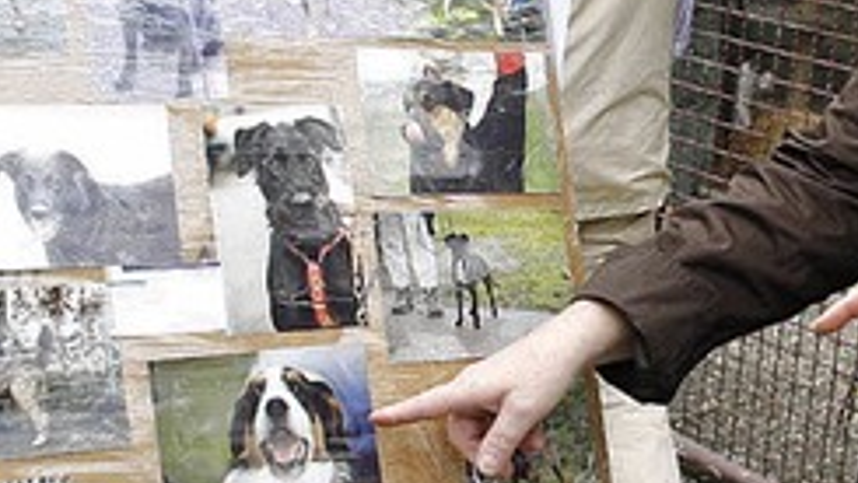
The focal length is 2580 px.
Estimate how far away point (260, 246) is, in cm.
156.5
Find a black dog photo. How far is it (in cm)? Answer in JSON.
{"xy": [264, 432], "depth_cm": 153.6}
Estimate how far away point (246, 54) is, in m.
1.601
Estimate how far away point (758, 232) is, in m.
1.697
